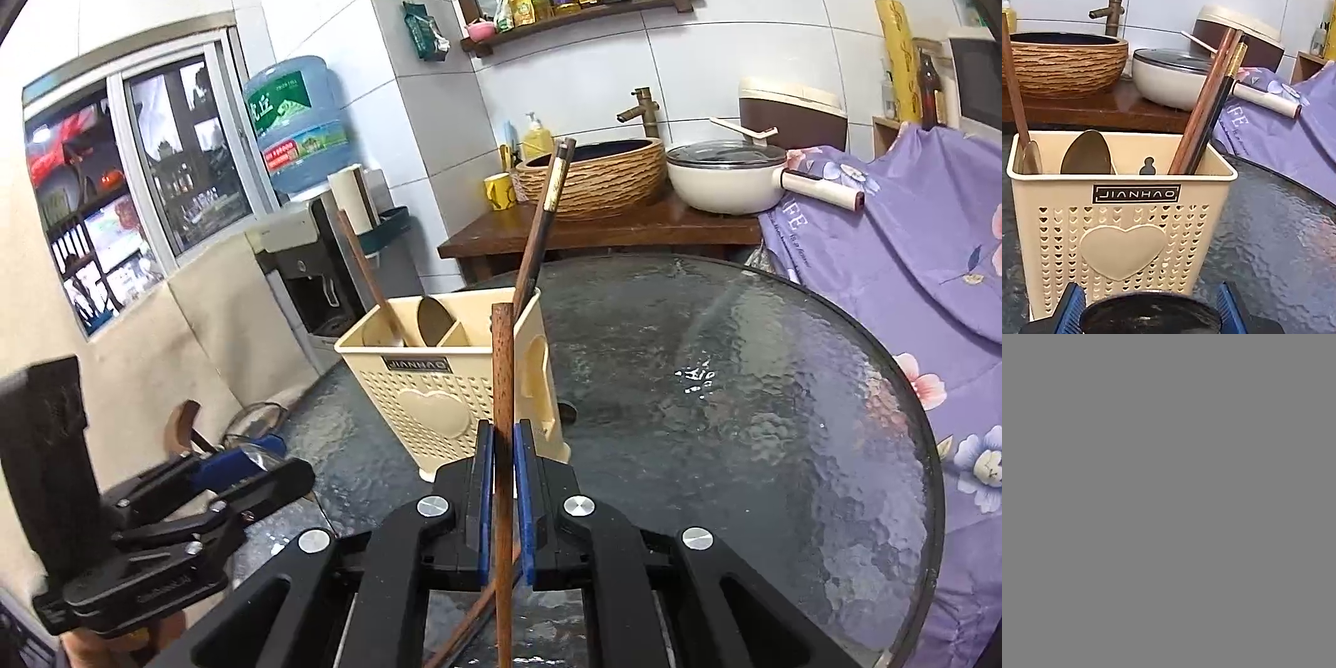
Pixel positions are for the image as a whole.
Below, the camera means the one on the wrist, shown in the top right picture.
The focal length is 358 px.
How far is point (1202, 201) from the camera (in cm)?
22.6
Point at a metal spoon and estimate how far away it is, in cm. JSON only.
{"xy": [1152, 326], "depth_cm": 10.8}
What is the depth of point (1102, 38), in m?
1.02
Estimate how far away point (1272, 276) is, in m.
0.39
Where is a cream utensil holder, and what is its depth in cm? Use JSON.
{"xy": [1121, 230], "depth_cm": 22.2}
